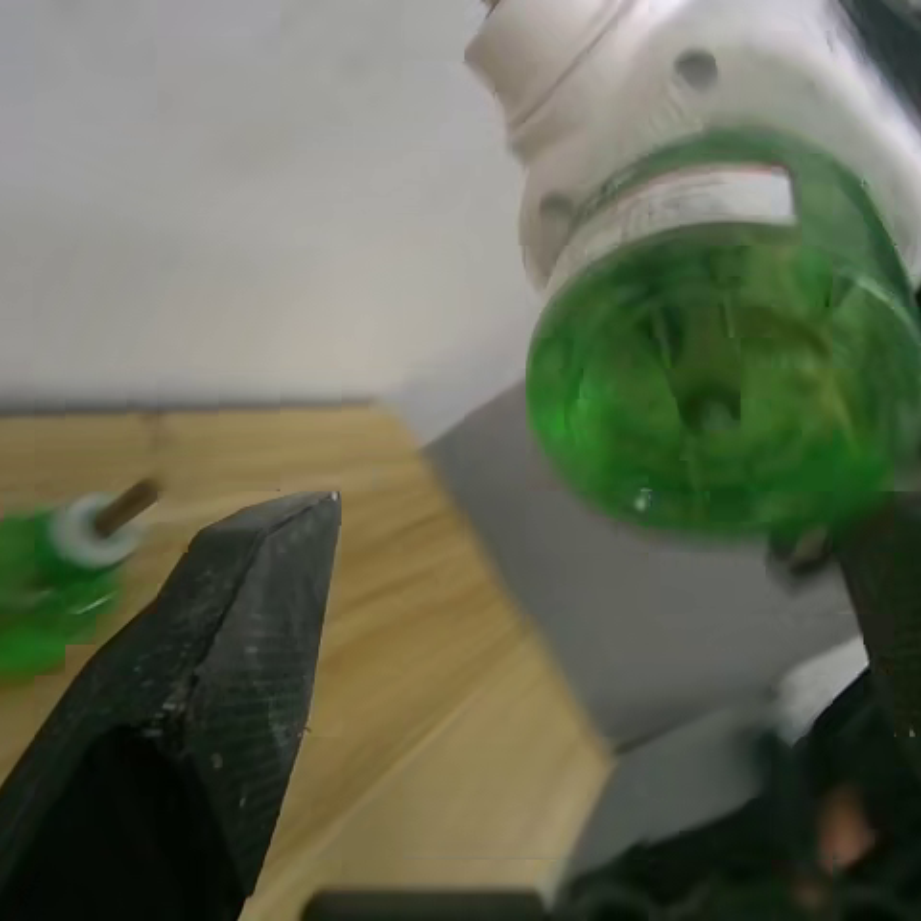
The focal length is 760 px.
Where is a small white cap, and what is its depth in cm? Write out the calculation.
Pixel: (71, 528)
Edge pixels: (66, 505), (121, 561)
Apparent size = √((121 − 66)² + (561 − 505)²) = 78 px
Real size ≈ 2.1 cm
Distance from the camera = focal length × real size / apparent size = 760 × 2.1 / 78 = 20.5 cm
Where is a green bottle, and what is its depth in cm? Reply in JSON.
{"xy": [728, 382], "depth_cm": 8.2}
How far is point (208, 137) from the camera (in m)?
0.21
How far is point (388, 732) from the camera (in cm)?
34.4
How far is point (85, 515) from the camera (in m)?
0.20
